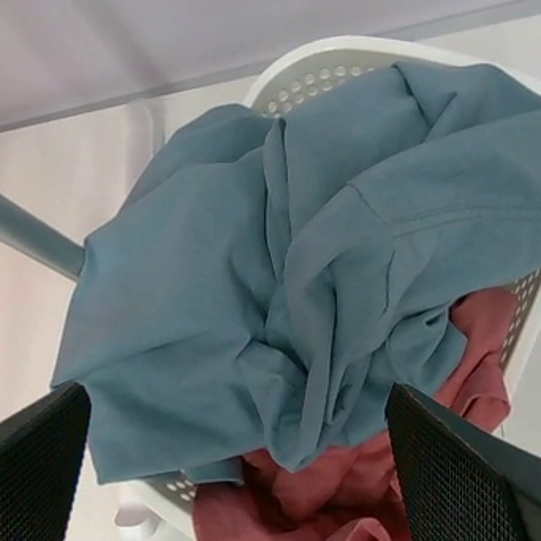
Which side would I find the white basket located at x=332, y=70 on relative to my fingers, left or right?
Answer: right
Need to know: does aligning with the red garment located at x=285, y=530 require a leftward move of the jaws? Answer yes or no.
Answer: no
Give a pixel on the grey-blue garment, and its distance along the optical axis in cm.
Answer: x=332, y=252, 28.6 centimetres
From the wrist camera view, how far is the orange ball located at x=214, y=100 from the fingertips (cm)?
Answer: not in view
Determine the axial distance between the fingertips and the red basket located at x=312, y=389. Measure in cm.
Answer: not visible
